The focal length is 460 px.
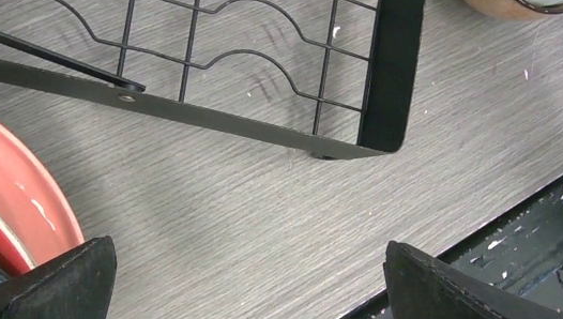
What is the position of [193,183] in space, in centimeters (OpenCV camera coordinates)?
(-5.8, 1.6, 29.7)

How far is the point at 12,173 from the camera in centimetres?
21.3

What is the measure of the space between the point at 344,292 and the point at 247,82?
6.48 inches

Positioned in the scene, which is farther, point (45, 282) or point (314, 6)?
point (314, 6)

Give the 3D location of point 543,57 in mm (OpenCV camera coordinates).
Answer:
(228, -89, 421)

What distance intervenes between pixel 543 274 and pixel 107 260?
392mm

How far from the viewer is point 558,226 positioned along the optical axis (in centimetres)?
41.6

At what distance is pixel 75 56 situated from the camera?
27.4cm

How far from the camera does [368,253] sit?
0.343 m

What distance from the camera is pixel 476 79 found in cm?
39.1

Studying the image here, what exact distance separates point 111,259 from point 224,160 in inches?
6.55

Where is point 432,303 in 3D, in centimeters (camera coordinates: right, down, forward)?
(3.6, 3.4, 10.9)

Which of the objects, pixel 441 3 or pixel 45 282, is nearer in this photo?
pixel 45 282

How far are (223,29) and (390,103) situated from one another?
0.116 m

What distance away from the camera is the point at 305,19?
32.3 cm

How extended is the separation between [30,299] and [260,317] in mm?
236

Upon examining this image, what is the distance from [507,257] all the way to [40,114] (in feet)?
1.217

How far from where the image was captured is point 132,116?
28.5cm

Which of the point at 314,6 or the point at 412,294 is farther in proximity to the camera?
the point at 314,6

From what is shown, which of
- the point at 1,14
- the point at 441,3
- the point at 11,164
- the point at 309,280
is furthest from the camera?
the point at 441,3

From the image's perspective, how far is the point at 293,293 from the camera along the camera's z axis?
0.319 meters

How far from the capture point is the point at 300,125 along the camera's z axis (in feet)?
1.075

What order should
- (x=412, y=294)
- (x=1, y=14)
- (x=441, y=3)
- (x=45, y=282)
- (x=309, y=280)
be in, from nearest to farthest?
(x=45, y=282)
(x=412, y=294)
(x=1, y=14)
(x=309, y=280)
(x=441, y=3)
